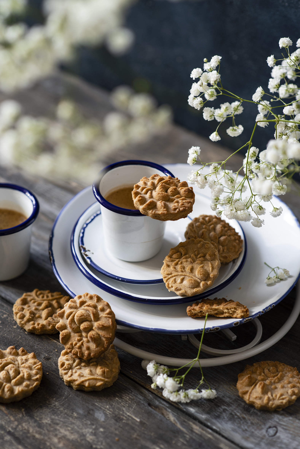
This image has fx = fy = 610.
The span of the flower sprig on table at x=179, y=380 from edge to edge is 5.6 centimetres.
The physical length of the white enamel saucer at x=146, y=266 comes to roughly 15.5 centimetres.
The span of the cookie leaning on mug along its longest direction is 5.2 centimetres.
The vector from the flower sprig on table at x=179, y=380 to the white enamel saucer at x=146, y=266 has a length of 11.2 centimetres.
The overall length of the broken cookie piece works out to 5.2 centimetres.
